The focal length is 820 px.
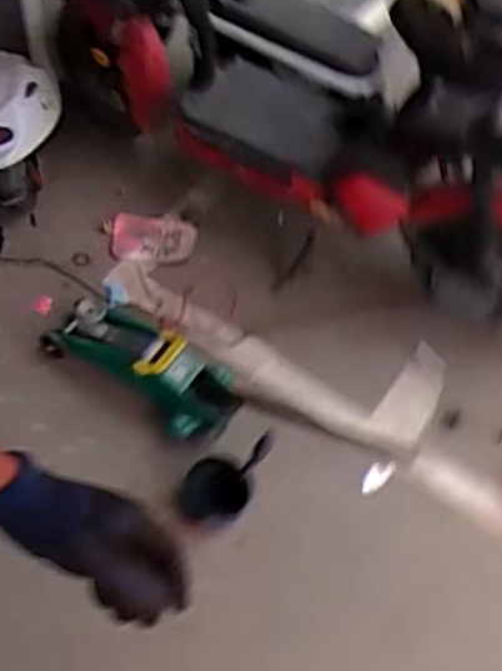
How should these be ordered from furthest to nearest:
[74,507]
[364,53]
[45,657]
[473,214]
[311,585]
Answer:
[364,53], [473,214], [311,585], [45,657], [74,507]

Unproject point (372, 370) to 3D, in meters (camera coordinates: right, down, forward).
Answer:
(0.241, 0.069, 1.649)

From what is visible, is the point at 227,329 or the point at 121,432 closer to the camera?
the point at 121,432

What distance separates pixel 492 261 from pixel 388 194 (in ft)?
0.819

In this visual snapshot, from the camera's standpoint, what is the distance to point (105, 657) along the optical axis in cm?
126.8

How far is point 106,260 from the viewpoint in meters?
1.626

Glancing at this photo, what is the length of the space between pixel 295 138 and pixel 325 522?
723 millimetres

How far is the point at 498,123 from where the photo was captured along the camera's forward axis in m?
1.402

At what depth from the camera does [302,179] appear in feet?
5.248

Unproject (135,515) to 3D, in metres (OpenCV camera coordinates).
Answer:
(-0.078, 0.121, 0.553)

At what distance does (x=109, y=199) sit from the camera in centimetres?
170.7

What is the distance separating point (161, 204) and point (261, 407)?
1.920 ft

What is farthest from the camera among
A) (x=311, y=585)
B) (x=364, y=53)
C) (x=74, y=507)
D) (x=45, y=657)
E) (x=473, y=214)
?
(x=364, y=53)

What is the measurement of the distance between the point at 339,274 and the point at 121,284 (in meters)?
0.471

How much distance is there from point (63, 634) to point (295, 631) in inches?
14.99

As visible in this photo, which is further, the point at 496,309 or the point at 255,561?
the point at 496,309

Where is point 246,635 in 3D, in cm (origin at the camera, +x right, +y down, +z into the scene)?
(-0.8, 48.9, 135.5)

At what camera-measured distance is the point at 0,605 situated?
4.130 feet

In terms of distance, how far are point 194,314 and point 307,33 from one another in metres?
0.688

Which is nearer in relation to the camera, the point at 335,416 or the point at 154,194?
the point at 335,416

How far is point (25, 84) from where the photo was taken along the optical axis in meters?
1.471

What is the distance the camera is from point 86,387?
1.462 meters

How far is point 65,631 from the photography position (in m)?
1.267
